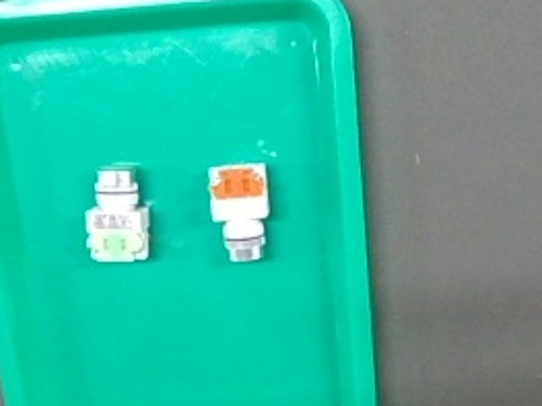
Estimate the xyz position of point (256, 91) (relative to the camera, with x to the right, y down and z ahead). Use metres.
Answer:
(-0.009, -0.074, 0.558)

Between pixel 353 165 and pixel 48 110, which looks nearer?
pixel 353 165

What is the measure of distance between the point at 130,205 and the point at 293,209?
111 mm

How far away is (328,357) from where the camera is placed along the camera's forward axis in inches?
22.78

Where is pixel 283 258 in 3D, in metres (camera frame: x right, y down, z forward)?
(0.009, 0.040, 0.571)

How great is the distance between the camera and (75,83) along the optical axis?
56.5cm

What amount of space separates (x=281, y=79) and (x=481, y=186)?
15.6cm

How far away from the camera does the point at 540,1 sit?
0.539m

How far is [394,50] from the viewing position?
1.802 feet

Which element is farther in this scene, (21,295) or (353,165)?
(21,295)

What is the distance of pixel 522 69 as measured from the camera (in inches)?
21.48

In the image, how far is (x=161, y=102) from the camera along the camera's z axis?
563 millimetres

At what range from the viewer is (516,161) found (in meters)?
0.554

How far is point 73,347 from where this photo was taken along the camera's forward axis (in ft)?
1.935

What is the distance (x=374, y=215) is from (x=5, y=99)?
0.865ft

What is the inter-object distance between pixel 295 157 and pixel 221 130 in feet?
0.176

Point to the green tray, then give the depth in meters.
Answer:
(182, 365), 0.587 meters
